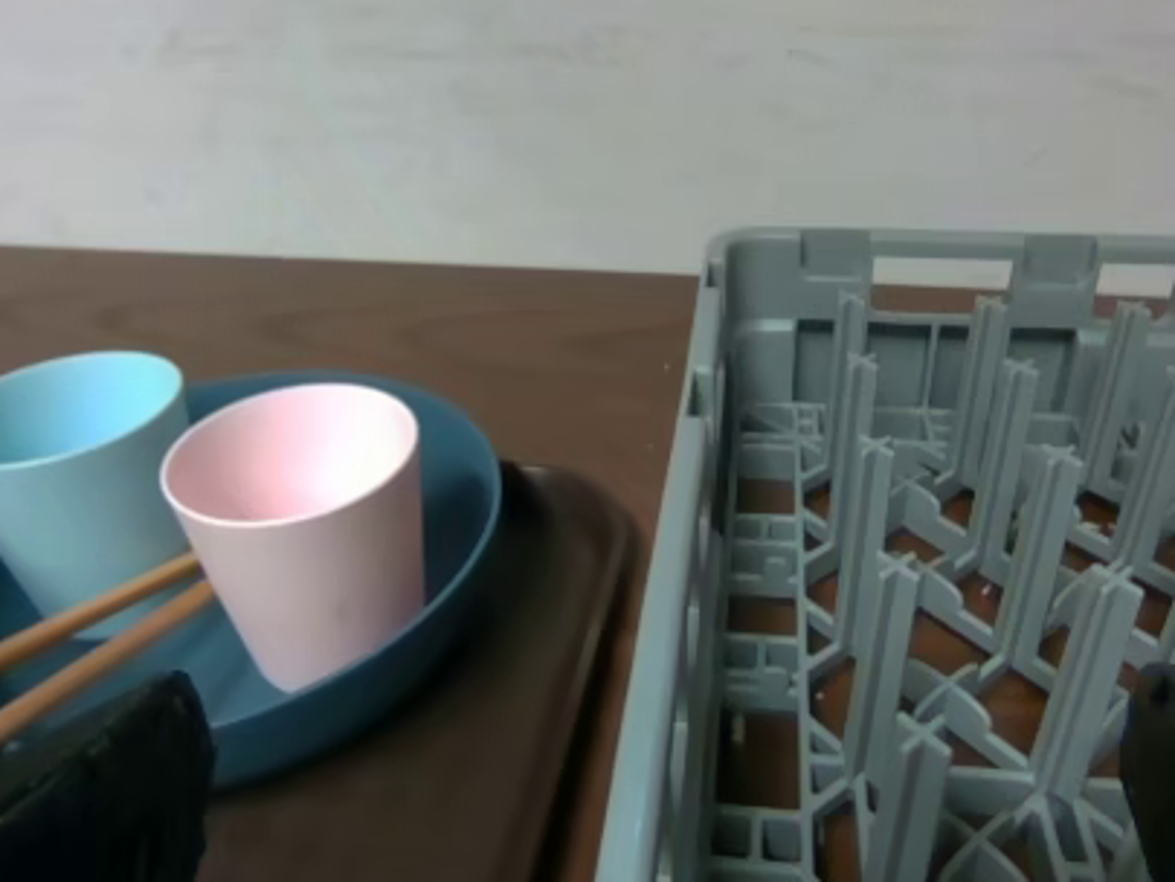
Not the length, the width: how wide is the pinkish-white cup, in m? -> 0.065 m
